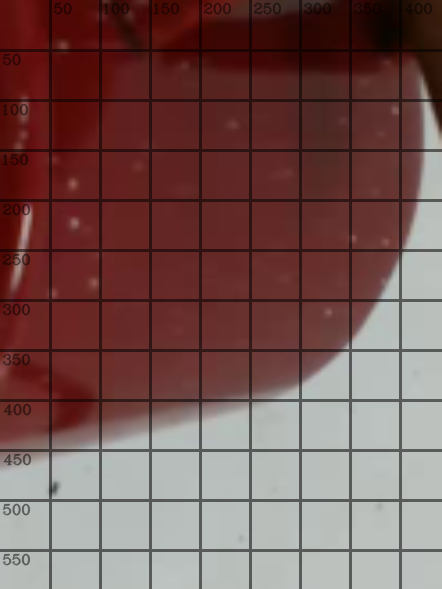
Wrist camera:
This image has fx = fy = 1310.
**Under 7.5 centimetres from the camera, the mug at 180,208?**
no

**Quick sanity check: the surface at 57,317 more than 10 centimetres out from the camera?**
yes

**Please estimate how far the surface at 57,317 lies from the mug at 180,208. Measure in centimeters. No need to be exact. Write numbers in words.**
two centimetres

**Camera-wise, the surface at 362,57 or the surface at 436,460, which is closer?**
the surface at 362,57

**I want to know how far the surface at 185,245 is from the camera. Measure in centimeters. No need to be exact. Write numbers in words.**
fifteen centimetres

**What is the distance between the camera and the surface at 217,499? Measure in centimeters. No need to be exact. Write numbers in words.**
thirty-seven centimetres

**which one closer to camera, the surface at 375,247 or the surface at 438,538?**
the surface at 375,247

